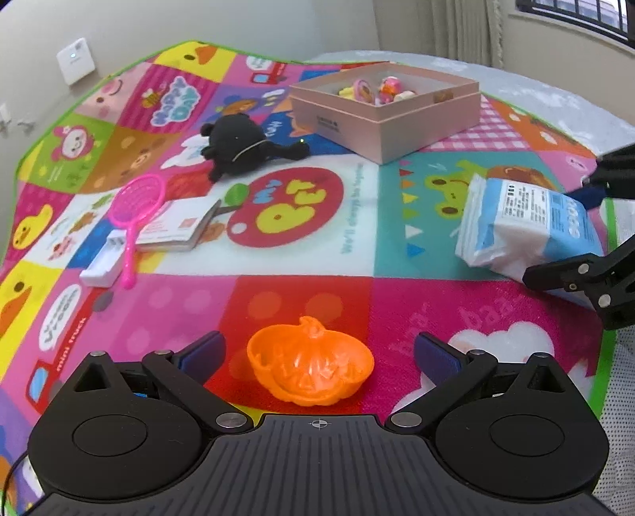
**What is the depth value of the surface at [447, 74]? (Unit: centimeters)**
34.3cm

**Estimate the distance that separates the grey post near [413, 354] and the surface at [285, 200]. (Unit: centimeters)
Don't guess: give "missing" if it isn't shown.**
missing

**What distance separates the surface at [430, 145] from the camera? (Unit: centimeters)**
32.1cm

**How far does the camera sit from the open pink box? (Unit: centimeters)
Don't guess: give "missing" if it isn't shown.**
27.0cm

